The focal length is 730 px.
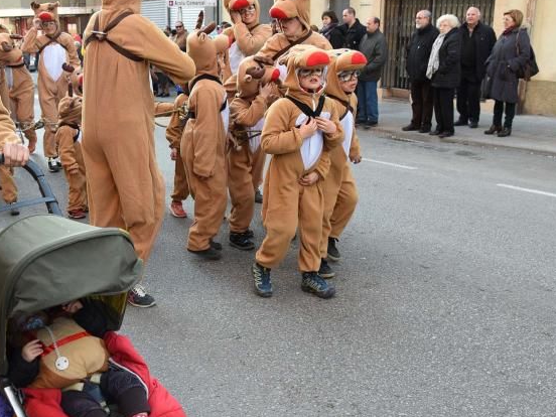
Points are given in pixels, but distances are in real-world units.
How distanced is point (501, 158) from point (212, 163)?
624 cm

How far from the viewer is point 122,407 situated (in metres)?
2.64

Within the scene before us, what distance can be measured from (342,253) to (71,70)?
14.8 ft

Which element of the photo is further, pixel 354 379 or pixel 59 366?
pixel 354 379

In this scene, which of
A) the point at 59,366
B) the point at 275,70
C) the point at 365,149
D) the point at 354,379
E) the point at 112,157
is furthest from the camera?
the point at 365,149

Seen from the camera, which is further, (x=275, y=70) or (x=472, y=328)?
(x=275, y=70)

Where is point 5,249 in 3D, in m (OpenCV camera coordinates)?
(-0.97, 0.14, 2.51)

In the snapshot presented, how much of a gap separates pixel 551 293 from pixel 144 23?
132 inches

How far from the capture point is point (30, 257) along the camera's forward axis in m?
2.40

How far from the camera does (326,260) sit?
5.74 m

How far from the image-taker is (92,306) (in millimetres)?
2804

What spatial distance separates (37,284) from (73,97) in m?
5.31

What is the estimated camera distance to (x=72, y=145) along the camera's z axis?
7352mm

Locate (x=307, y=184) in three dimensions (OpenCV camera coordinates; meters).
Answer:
(0.20, -0.16, 5.04)

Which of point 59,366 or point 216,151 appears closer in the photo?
point 59,366

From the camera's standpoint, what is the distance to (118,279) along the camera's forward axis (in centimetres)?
255

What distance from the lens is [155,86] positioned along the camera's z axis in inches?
756

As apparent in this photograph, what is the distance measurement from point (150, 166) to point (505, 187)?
5.20 meters

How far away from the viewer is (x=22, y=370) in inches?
101

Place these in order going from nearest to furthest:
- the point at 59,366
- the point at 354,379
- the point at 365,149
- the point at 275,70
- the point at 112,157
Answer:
the point at 59,366, the point at 354,379, the point at 112,157, the point at 275,70, the point at 365,149

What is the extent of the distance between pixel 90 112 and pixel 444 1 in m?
13.5

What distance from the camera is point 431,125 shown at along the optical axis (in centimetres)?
1332

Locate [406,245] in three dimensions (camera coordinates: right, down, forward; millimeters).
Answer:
(1103, 323, 6470)
